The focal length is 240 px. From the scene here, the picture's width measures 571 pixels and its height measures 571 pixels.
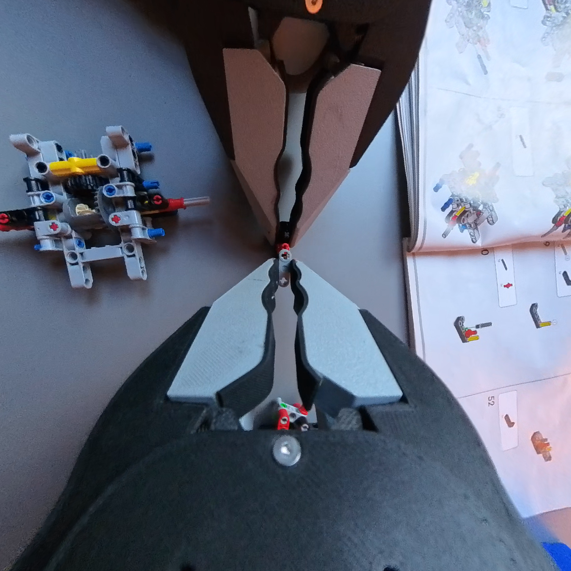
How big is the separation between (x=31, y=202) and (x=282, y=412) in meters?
0.19

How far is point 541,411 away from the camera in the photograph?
218mm

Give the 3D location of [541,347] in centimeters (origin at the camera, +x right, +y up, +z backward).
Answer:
(22.7, -5.5, -21.3)

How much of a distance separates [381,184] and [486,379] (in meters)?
0.19

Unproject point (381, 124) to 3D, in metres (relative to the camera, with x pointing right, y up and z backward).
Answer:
(0.045, 0.076, -0.113)

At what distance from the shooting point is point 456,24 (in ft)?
0.59

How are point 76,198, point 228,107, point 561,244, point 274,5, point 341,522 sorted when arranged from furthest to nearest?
1. point 561,244
2. point 76,198
3. point 228,107
4. point 274,5
5. point 341,522

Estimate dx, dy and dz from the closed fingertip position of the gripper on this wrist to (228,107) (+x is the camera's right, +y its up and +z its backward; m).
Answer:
(-0.024, 0.063, 0.049)

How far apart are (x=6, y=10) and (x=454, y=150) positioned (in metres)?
0.30

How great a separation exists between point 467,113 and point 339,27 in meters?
0.15

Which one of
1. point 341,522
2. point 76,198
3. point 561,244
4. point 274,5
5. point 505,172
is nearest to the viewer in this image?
point 341,522

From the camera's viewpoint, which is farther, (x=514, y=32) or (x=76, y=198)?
(x=514, y=32)

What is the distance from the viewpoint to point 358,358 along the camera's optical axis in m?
0.07

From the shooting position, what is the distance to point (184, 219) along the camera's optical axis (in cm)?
16.6

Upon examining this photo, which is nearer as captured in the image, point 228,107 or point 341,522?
point 341,522

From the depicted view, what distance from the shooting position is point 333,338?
0.271ft

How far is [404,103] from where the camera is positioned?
0.589 feet

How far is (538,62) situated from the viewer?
18.9 cm

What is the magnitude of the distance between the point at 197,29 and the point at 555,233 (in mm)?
266

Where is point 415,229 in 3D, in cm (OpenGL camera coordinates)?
(9.7, 4.2, -17.8)

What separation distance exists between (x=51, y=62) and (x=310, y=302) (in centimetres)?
21.9

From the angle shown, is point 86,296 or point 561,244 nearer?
point 86,296

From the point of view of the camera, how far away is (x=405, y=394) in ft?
0.21

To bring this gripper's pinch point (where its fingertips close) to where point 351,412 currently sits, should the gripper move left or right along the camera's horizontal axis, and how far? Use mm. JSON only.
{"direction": "right", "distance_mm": 17}

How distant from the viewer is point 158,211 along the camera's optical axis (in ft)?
0.48

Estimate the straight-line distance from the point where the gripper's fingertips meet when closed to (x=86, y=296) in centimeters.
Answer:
13.4

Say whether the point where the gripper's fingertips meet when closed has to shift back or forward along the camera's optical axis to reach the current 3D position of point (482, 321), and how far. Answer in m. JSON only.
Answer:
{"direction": "forward", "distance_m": 0.049}
